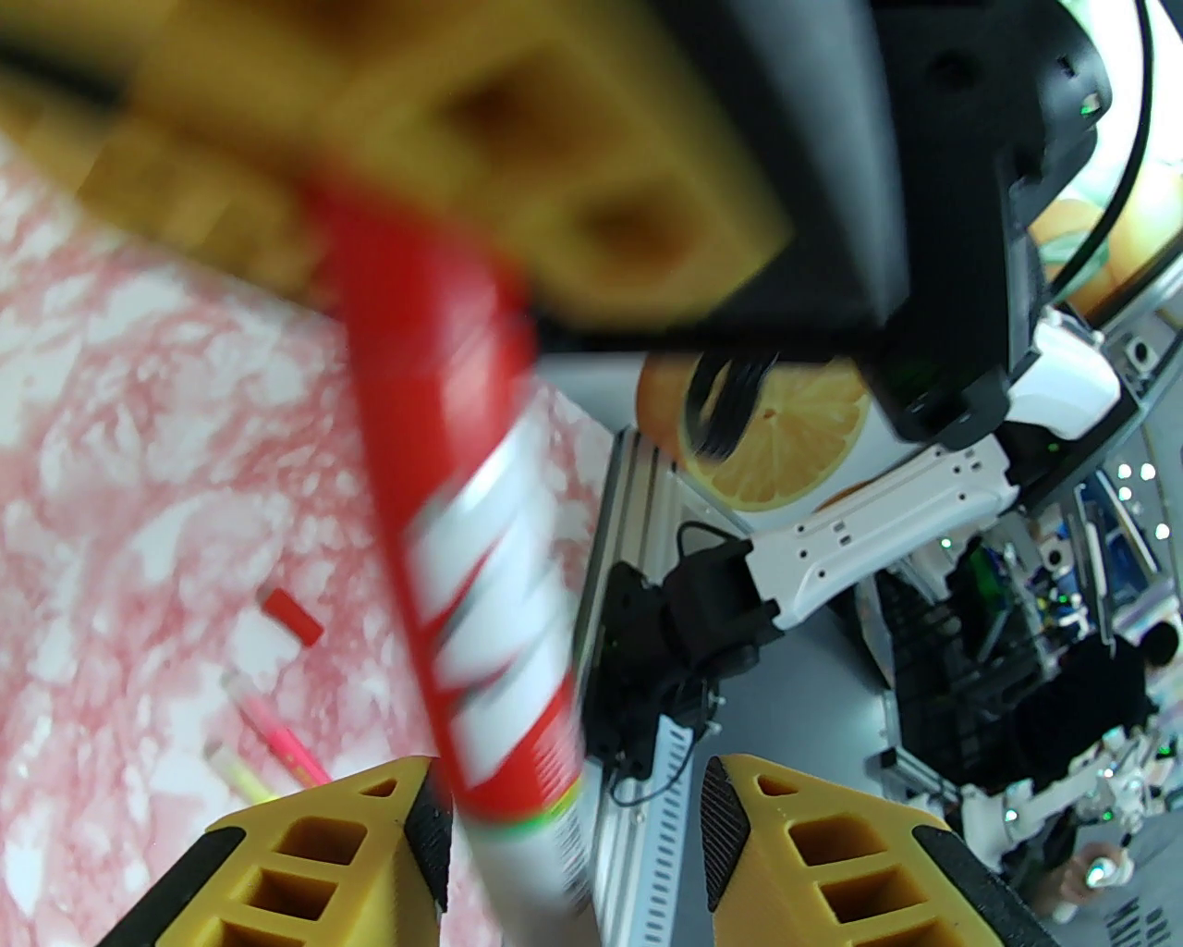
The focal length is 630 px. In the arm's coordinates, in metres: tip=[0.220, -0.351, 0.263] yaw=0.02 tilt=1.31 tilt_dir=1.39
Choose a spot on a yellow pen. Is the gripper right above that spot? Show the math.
Yellow pen: pixel (224, 761)
Where the gripper would land: (244, 853)
Gap right in the picture ≈ -0.018 m
Gap up in the picture ≈ 0.046 m
Picture right, in the arm's axes = (cos(yaw), sin(yaw)) = (cos(0.02), sin(0.02)) = (1.000, 0.020)
Picture up, in the arm's axes = (-sin(yaw), cos(yaw)) = (-0.020, 1.000)
Move = gap right · picture right + gap up · picture up = -0.018 · (1.000, 0.020) + 0.046 · (-0.020, 1.000) = (-0.019, 0.046) m
Target = tip + move = (0.220, -0.351) + (-0.019, 0.046) = (0.201, -0.305) m
Distance to move = √((-0.019)² + 0.046²) = 0.050 m
Lined up (within 0.02 m)? 0.050 ≥ 0.02, so no
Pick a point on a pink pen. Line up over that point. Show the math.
Pink pen: pixel (252, 705)
Where the gripper would land: (244, 853)
Gap right in the picture ≈ -0.009 m
Gap up in the picture ≈ 0.082 m
Picture right, in the arm's axes = (cos(yaw), sin(yaw)) = (cos(0.02), sin(0.02)) = (1.000, 0.020)
Picture up, in the arm's axes = (-sin(yaw), cos(yaw)) = (-0.020, 1.000)
Move = gap right · picture right + gap up · picture up = -0.009 · (1.000, 0.020) + 0.082 · (-0.020, 1.000) = (-0.011, 0.082) m
Target = tip + move = (0.220, -0.351) + (-0.011, 0.082) = (0.209, -0.269) m
Distance to move = √((-0.011)² + 0.082²) = 0.083 m
Lined up before the move (within 0.02 m)? 0.083 ≥ 0.02, so no
